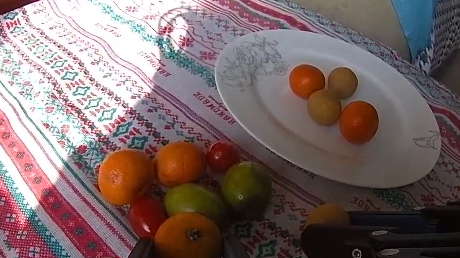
Q: If you packed items into a bag while scanning the picture left to right, would the tangerine at x=127, y=175 go in after the small red fruit at x=221, y=156? Answer in JSON.
A: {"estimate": "no"}
Q: Suppose something hits the tangerine at x=127, y=175 on the side opposite the small red fruit at x=221, y=156. Does the tangerine at x=127, y=175 move right or left in the image? Answer in JSON.
A: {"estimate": "right"}
